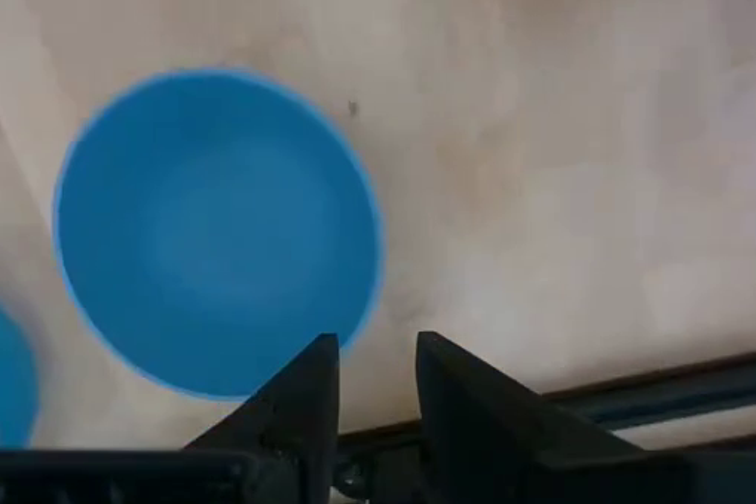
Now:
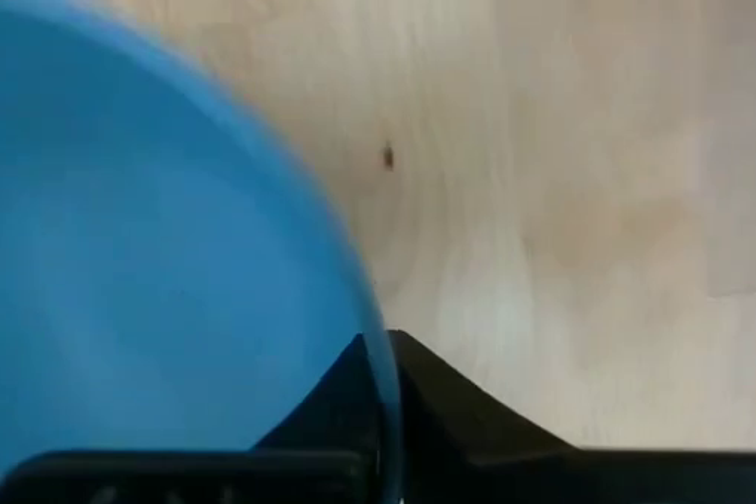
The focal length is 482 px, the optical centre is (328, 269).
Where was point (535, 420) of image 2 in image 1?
[457, 255]
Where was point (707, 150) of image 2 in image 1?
[524, 85]
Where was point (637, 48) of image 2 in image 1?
[481, 34]
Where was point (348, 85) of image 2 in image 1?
[332, 66]
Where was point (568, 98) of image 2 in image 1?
[450, 63]
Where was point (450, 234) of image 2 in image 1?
[396, 146]
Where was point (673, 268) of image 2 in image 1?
[518, 152]
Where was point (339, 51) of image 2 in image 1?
[325, 48]
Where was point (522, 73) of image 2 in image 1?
[424, 52]
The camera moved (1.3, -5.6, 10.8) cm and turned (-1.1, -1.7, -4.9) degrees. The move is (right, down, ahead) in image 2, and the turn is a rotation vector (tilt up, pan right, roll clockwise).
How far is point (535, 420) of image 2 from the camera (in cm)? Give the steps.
Match in image 1: (457, 255)
Lens distortion: small
Corrected for the turn = (457, 255) rotated by (1.1, 1.7, 4.9) degrees = (474, 257)
Disparity in y = 257 - 420 = -163 px
Pixels from centre = 257 - 269 = -12 px
Depth = (focal length * move down - pixels from centre * move ahead) / disparity = (482 * (-5.6) - (-12) * 10.8) / (-163) = (-2699.2 - (-129.6)) / (-163) = -2569.6 / (-163) = 15.8 cm
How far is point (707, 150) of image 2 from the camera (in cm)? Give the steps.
Match in image 1: (524, 85)
Lens distortion: small
Corrected for the turn = (524, 85) rotated by (1.1, 1.7, 4.9) degrees = (558, 90)
Disparity in x = 558 - 707 = -149 px
Pixels from centre = 558 - 328 = 230 px
Depth = (focal length * move right - pixels from centre * move ahead) / disparity = (482 * 1.3 - 230 * 10.8) / (-149) = (626.6 - 2484) / (-149) = -1857.4 / (-149) = 12.5 cm
